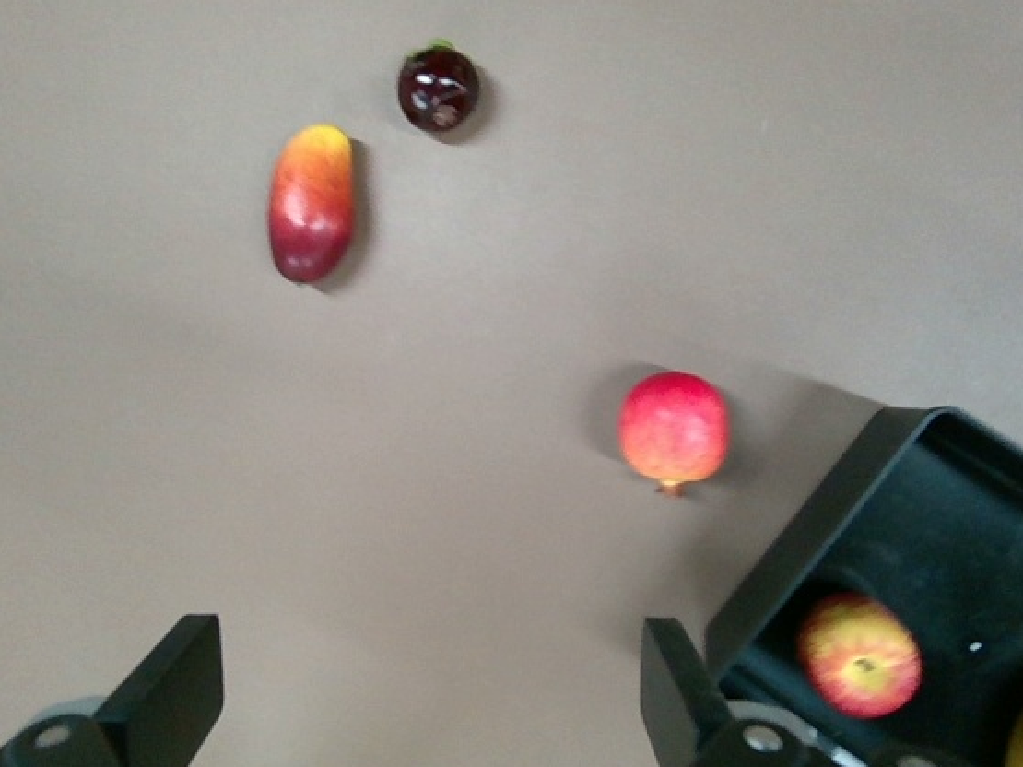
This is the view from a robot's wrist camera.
<question>The location of the box near 935,515: how do I move the apple near 858,651 there, using the camera's left/right, up/down and forward/back? Report lengths in cm. A rough figure will do.</question>
<answer>8 to the right, 8 up, 4 forward</answer>
<question>If the robot picked up the apple and carried it over to the red fruit near 673,426, would it move up or down in the image?</question>
<answer>up</answer>
<question>Would the red fruit near 673,426 be too wide for fingers opened to 20 cm?</question>
<answer>no</answer>
<question>in this photo, which way does the red fruit near 673,426 have to slide to end up at the box near 935,515: right or left?</question>
<answer>right</answer>
